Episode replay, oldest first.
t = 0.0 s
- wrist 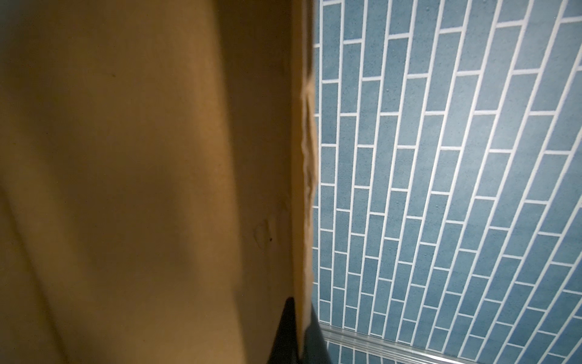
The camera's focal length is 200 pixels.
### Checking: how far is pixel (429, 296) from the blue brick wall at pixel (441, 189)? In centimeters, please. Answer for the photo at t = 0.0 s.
29.3

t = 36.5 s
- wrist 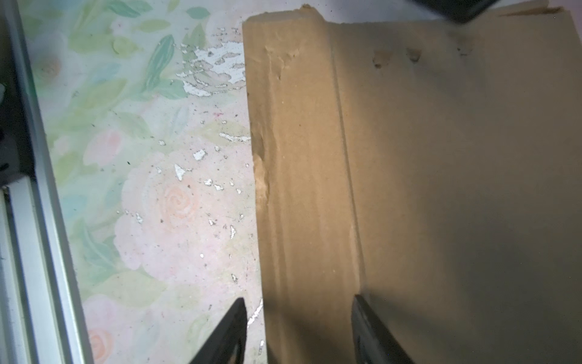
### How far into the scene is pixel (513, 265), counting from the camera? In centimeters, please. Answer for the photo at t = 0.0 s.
45.9

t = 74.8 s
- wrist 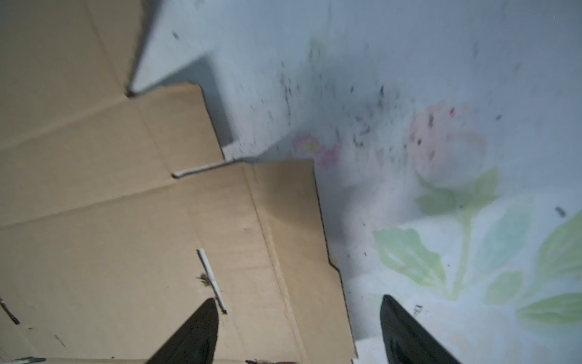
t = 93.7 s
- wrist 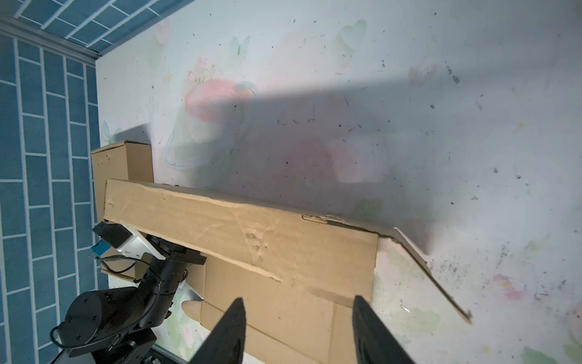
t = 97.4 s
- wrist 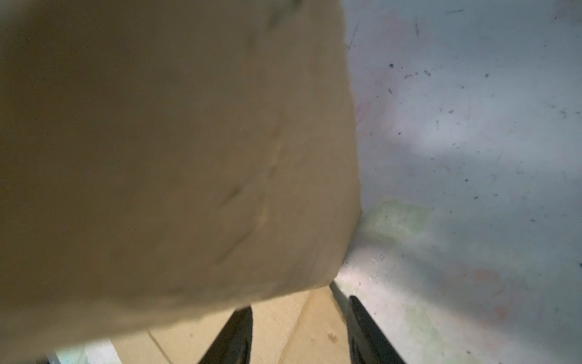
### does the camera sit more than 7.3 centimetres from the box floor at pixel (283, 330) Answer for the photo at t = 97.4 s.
Yep.

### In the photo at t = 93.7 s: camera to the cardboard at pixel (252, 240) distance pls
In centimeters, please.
15.8

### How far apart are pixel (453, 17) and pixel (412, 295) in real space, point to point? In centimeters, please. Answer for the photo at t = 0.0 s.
58.8

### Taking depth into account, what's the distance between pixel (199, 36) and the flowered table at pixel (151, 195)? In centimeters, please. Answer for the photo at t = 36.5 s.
16.7

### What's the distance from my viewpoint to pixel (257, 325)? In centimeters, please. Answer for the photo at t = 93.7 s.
36.4

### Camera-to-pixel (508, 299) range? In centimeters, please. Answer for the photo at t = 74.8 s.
12.4

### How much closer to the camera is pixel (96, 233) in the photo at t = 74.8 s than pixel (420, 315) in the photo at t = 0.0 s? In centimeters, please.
41.8

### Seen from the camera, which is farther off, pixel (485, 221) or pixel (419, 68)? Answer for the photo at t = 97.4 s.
pixel (419, 68)

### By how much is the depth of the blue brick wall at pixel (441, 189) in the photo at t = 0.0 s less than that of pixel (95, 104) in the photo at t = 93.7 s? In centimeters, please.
19.1

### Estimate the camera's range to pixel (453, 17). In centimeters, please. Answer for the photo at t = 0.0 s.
34.7

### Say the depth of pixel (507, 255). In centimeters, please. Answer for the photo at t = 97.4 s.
12.1

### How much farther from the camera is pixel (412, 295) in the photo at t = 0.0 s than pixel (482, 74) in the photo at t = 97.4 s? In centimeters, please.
42.6

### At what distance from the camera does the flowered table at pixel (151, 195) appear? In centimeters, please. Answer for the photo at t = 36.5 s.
19.7

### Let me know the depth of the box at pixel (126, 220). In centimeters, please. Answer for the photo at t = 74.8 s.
15.4

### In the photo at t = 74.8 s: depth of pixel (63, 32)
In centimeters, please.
11.9

